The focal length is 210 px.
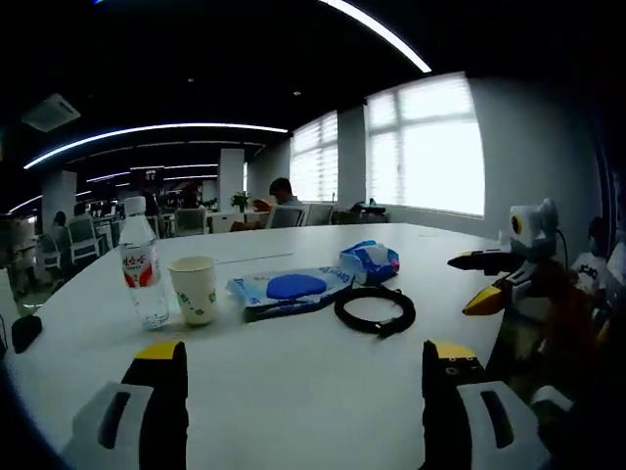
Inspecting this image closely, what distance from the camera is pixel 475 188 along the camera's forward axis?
61.18 inches

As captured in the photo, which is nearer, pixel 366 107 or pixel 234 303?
pixel 234 303

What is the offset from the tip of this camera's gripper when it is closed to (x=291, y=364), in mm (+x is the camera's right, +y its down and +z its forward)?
(-17, 72, 72)

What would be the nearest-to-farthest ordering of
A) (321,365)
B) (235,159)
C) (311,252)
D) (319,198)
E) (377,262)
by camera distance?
(321,365), (377,262), (311,252), (319,198), (235,159)

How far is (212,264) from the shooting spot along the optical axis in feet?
0.872

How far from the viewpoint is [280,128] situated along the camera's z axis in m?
4.504

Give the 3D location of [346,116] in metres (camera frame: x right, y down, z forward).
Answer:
(0.669, -2.433, 3.186)

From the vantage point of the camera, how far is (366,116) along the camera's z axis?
280.6cm

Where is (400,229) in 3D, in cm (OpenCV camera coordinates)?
(64.5, -13.9, 137.9)

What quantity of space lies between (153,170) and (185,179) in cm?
221.6

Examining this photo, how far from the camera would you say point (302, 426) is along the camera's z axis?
0.393 ft

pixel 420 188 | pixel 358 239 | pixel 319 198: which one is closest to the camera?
pixel 358 239

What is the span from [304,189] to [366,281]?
450.0cm

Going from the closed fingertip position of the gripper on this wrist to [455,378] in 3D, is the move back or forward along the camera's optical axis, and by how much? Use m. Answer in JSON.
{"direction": "back", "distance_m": 0.066}

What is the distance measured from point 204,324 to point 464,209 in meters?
2.377

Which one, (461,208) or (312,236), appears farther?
(461,208)

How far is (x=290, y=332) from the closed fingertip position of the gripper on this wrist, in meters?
0.146

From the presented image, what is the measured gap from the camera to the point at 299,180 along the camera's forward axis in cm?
480.9

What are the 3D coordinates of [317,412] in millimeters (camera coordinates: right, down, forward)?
(6, 137, 134)

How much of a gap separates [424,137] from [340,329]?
8.833ft

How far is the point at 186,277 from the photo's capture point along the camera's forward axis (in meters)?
0.220

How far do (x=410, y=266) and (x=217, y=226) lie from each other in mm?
3292

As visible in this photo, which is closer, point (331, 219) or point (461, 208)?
point (461, 208)

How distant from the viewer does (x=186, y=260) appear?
270mm

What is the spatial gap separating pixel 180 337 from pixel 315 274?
280 mm

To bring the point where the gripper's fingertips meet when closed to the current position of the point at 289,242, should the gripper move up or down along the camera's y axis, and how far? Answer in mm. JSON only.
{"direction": "up", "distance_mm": 78}

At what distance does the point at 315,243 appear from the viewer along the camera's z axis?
0.835 m
